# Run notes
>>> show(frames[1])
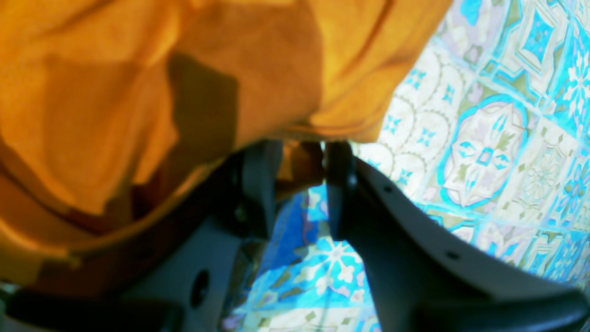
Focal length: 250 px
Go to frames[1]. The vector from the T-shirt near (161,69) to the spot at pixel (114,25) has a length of 0.018 metres.
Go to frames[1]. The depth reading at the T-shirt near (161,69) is 0.088 metres.
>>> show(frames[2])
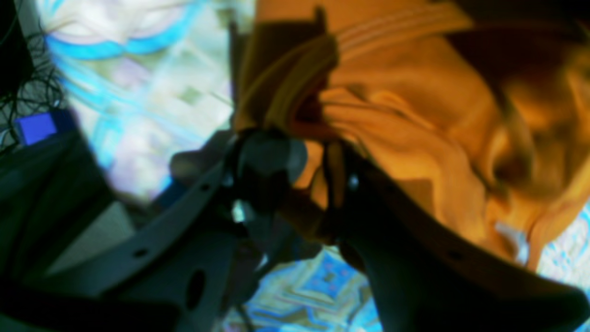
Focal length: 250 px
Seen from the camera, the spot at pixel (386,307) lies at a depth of 0.079 metres.
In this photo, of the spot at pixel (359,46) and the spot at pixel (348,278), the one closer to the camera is the spot at pixel (359,46).
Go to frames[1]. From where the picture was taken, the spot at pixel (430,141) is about 0.165 metres away.
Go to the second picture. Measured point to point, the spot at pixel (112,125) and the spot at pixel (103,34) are 0.035 metres apart.
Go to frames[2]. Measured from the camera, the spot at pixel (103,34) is 0.095 metres away.
